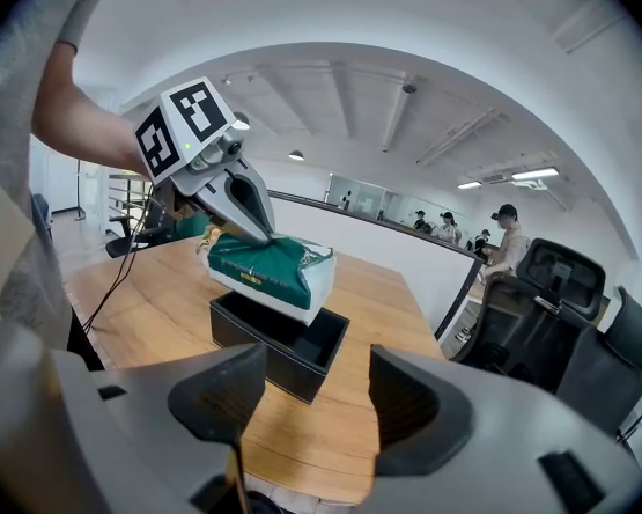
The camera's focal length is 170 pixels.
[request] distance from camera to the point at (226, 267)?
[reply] 20.1 centimetres
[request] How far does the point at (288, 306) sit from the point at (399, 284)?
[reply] 78.2 centimetres
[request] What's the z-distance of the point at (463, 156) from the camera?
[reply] 375.1 centimetres
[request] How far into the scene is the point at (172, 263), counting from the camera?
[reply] 46.0 centimetres
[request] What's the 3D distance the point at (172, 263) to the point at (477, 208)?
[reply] 756.2 centimetres
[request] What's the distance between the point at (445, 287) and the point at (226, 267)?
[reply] 122.8 centimetres
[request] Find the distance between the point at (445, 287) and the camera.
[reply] 98.2 centimetres
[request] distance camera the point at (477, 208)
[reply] 479.8 centimetres
